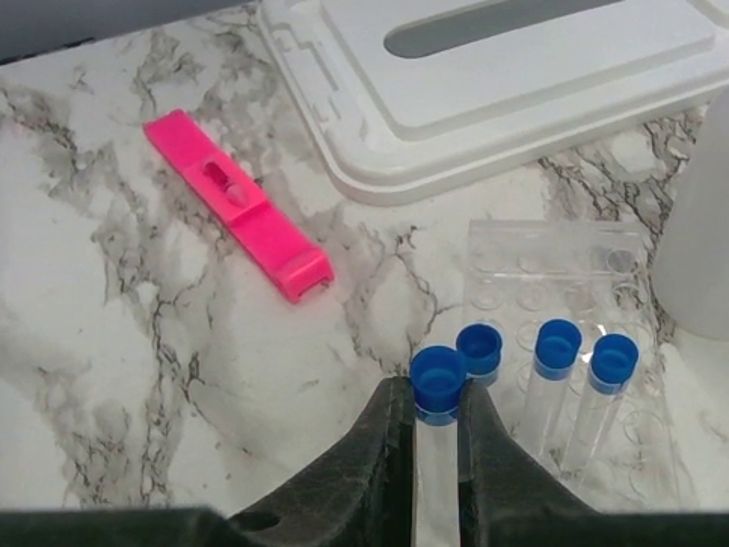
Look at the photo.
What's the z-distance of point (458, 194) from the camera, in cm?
~34.3 centimeters
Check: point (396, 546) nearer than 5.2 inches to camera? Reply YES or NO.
YES
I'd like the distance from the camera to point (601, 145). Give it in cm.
~35.3 centimeters
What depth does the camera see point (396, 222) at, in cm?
~33.5 centimeters
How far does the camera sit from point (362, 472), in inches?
~3.5 inches
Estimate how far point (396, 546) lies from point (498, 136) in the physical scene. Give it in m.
~0.290 meters
